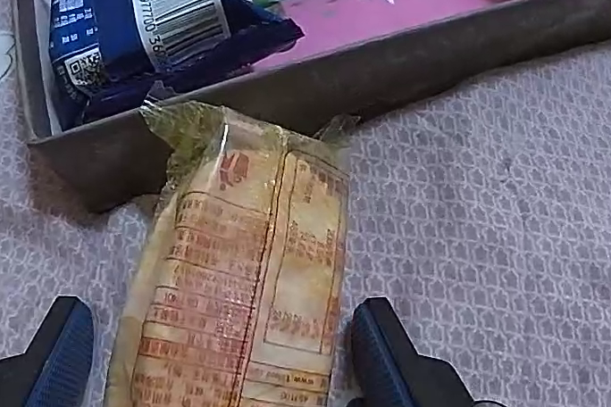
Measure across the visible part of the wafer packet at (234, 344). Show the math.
Real span ≈ 4.3 cm
Edge pixels: (120, 318), (331, 367)
Span in the image = sqrt((331 - 120)^2 + (367 - 318)^2) = 217 px
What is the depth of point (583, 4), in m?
0.131
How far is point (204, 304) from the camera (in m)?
0.098
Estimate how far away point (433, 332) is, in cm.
11.6
